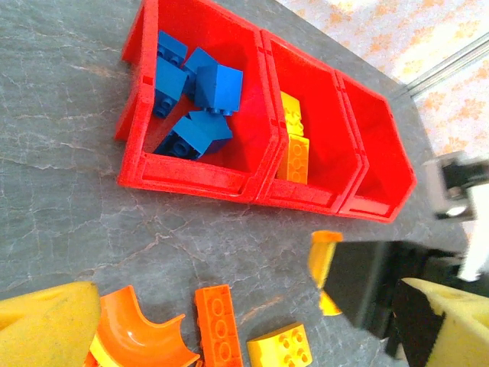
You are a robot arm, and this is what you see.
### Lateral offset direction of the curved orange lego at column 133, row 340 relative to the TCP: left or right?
left

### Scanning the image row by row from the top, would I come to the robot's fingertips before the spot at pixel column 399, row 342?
Yes.

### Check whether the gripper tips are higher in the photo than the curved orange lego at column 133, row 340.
Yes.

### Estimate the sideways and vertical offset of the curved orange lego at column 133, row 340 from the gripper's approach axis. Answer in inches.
You'd move 2.8 inches to the left and 4.0 inches down.

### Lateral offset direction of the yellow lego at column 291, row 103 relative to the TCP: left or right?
right

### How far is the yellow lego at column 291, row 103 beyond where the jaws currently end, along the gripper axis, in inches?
That'd be 12.3 inches.

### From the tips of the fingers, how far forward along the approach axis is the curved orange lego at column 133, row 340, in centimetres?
5.9 centimetres in the pointing direction.

